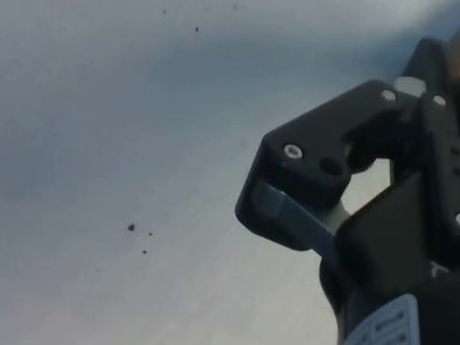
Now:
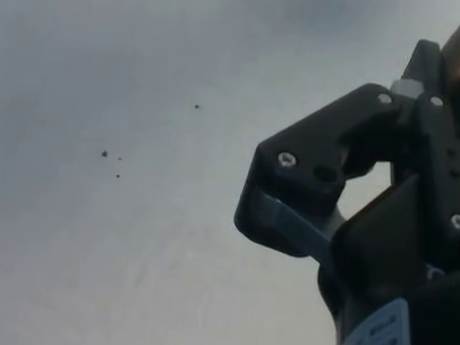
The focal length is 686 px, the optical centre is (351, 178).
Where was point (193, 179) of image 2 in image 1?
[236, 261]
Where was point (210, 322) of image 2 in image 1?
out of view
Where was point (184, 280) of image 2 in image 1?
out of view
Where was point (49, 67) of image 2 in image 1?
[71, 124]
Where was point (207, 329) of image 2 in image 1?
out of view
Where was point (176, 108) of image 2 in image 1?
[229, 183]
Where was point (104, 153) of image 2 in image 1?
[130, 226]
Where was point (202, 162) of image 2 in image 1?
[251, 244]
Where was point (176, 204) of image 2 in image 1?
[210, 286]
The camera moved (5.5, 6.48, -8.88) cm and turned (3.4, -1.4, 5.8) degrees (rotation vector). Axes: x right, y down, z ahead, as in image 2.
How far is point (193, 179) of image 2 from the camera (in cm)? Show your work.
Match in image 1: (236, 261)
Lens distortion: small
With the camera's turn undone = (236, 261) rotated by (-3.4, 1.4, -5.8) degrees = (263, 313)
Shift in y = 313 - 179 = 134 px
Pixels from centre = 313 - 178 = 135 px
Depth = (focal length * move down - pixels from centre * move ahead) / shift = (686 * 6.48 - 135 * (-8.88)) / 134 = (4445.28 - (-1198.8)) / 134 = 5644.08 / 134 = 42.1 cm
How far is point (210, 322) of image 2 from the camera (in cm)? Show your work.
Match in image 1: out of view, so can't triangulate
Estimated depth: about 50.2 cm
